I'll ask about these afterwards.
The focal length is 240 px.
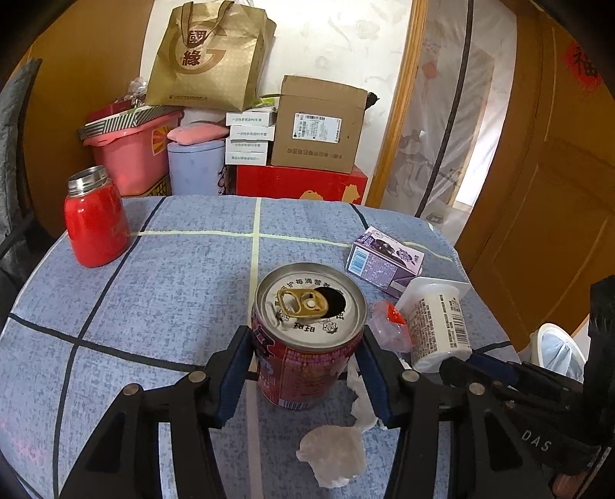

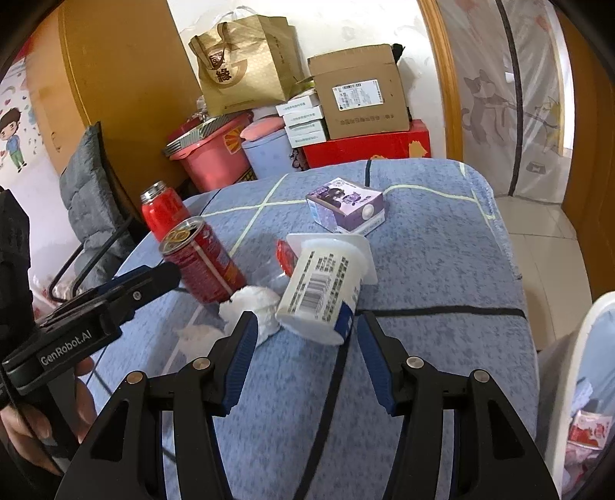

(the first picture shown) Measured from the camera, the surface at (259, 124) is 522 mm away.
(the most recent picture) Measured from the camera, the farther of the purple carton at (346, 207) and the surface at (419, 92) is the surface at (419, 92).
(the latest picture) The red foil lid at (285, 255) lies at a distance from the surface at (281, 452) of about 148 mm.
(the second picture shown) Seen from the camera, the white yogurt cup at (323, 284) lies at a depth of 142 mm.
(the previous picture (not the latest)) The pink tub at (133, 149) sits 430 mm from the camera.
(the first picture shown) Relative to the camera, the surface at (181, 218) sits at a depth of 277 mm.
